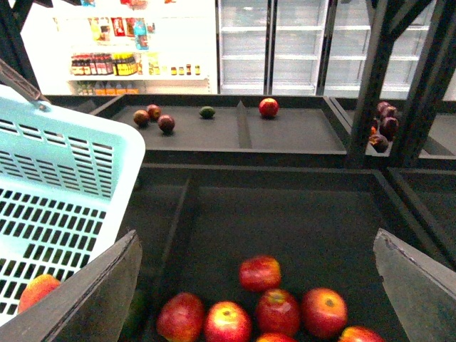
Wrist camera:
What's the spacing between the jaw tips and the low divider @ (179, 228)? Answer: 440 millimeters
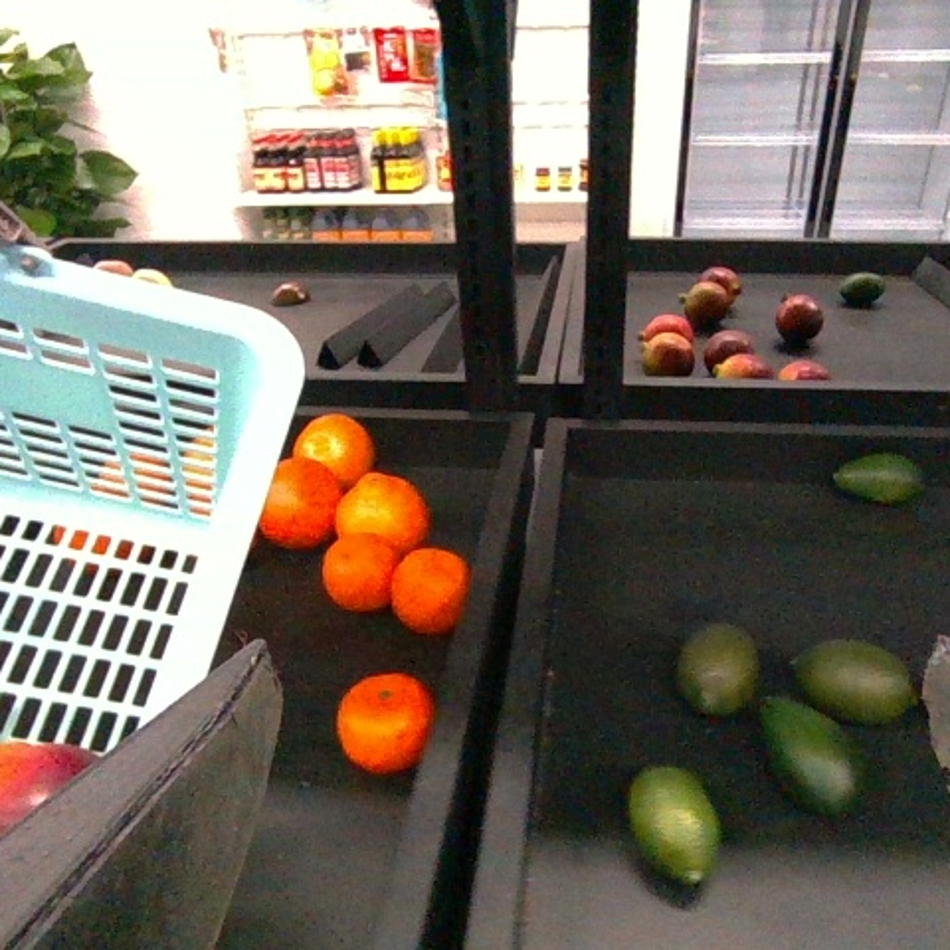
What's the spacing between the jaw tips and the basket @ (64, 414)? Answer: 415 millimeters
